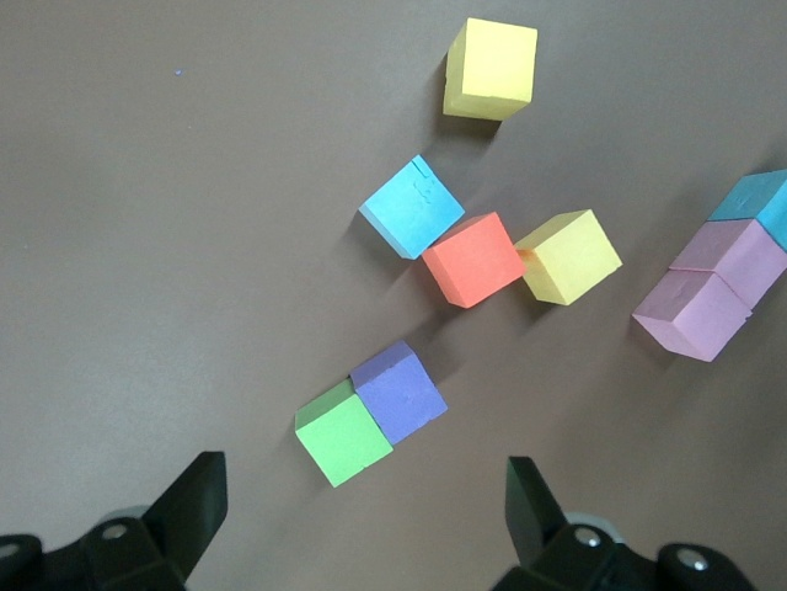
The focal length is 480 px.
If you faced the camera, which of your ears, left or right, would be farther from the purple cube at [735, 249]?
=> right
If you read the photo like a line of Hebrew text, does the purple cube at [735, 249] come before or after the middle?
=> before
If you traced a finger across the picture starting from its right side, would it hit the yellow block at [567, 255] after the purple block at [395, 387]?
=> no
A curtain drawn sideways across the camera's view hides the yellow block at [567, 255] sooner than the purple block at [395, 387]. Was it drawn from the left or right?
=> right
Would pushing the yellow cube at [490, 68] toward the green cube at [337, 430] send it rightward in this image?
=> no
